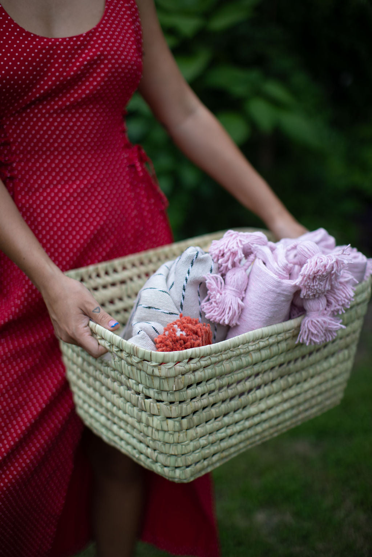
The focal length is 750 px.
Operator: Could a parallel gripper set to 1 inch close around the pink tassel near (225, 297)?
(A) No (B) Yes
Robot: (A)
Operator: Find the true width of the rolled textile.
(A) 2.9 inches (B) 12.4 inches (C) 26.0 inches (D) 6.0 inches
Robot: (D)
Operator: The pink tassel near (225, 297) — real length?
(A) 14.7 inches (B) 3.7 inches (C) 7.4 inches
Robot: (B)
